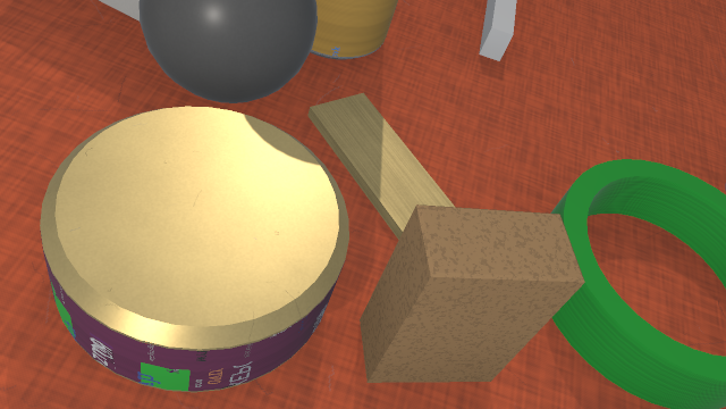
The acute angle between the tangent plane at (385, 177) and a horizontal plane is 0°.
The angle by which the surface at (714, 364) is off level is 0°.
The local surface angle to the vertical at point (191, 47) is 13°.
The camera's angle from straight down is 41°.
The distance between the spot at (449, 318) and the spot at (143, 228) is 8.4 centimetres.
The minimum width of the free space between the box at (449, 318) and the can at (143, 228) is 1.2 centimetres.
